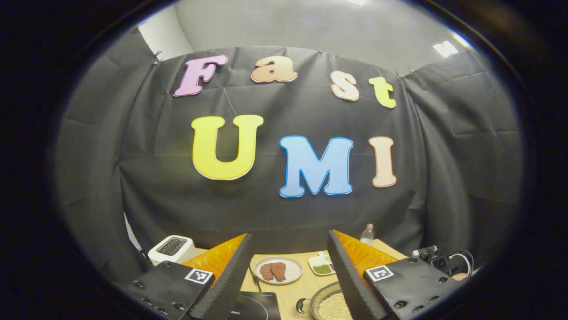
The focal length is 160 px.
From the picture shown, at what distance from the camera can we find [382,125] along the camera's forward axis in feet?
2.81

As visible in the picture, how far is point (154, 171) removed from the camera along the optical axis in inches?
24.05

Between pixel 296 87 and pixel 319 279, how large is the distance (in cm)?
108.9

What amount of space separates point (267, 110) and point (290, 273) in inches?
35.01

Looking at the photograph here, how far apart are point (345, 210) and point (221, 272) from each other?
0.80 m

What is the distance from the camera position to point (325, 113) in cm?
81.5

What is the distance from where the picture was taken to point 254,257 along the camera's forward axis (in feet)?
2.05

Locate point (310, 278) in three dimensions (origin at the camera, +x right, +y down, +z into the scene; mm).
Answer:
(107, 547, 457)

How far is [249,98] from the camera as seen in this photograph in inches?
30.50

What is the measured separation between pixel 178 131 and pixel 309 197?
77.1 centimetres

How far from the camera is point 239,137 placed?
2.418 ft

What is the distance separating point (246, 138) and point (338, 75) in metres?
0.79

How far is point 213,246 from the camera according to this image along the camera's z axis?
644 mm

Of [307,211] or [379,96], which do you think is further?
[379,96]

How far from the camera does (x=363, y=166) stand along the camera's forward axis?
0.79m

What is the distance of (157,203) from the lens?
598 millimetres

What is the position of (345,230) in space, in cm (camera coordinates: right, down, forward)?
(33.3, 43.2, 72.5)

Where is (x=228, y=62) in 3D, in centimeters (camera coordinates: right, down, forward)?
(-36.2, -73.2, 79.9)

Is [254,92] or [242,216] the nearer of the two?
[242,216]

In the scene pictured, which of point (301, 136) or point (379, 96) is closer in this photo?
point (301, 136)

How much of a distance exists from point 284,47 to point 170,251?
4.908 feet
